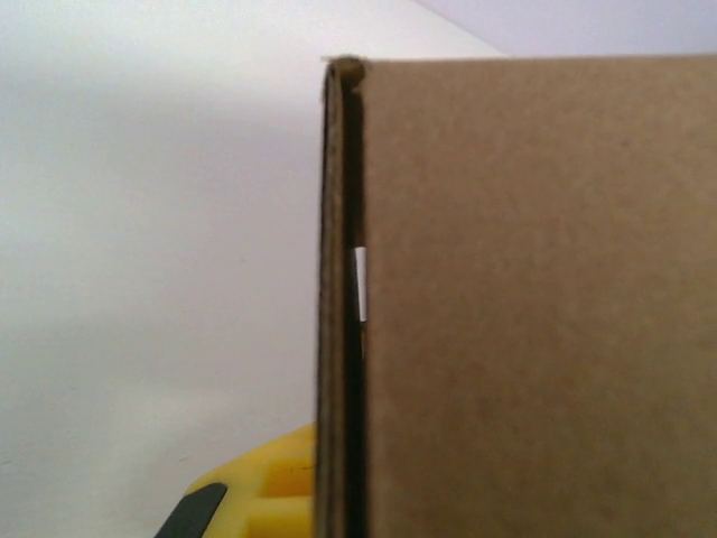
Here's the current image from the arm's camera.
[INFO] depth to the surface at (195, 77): 22.5 cm
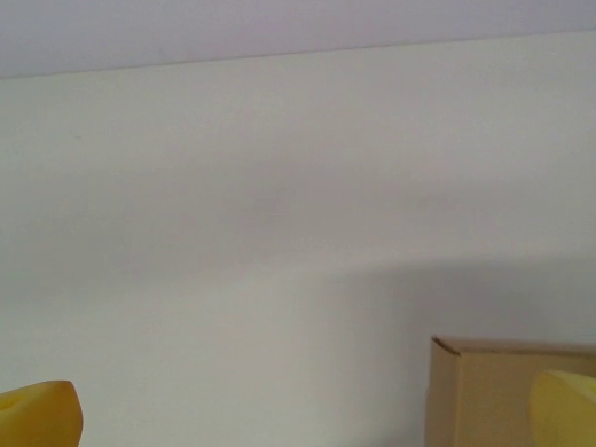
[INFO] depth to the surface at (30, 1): 46.7 cm
